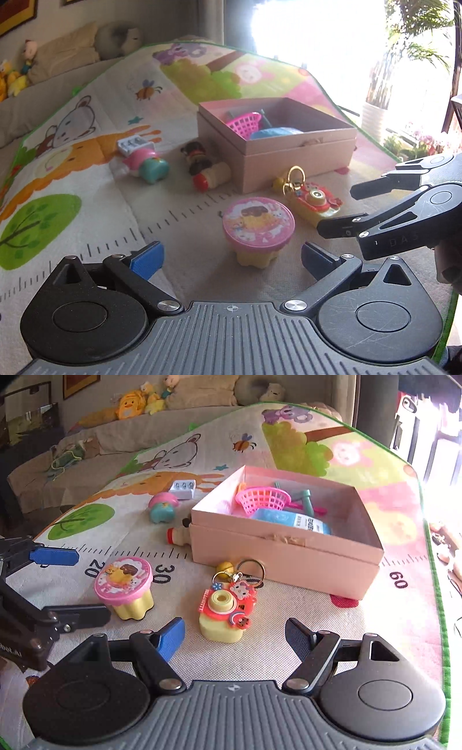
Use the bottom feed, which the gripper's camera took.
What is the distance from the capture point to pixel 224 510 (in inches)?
11.93

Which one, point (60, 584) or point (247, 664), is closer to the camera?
point (247, 664)

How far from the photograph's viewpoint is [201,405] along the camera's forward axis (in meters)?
1.033

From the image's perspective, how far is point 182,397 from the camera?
1020mm

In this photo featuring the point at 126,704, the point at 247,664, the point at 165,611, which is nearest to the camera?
the point at 126,704

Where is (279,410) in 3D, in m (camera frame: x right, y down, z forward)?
(0.145, -0.504, 0.533)

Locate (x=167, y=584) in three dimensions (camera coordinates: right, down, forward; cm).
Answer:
(-7.2, 1.5, 22.7)

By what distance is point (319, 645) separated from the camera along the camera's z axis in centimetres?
8.0

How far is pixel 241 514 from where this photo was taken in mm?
339

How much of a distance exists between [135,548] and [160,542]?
1.50 inches

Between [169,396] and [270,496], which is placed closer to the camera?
[270,496]

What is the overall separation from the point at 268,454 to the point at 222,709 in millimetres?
593

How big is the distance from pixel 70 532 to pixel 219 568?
30.8cm

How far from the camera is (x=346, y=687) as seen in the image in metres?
0.051

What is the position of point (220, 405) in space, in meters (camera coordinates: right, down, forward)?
(-0.085, -0.985, 1.018)

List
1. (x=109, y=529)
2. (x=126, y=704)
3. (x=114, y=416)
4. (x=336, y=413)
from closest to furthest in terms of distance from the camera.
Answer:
1. (x=126, y=704)
2. (x=109, y=529)
3. (x=336, y=413)
4. (x=114, y=416)

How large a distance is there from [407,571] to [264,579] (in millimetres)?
215

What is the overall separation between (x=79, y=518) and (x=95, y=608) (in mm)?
342

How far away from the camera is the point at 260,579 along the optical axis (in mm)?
234

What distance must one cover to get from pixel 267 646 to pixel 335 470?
1.435ft

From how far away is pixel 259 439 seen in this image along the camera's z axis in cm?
53.6

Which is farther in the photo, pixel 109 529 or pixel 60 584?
pixel 109 529

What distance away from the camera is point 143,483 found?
0.471 metres
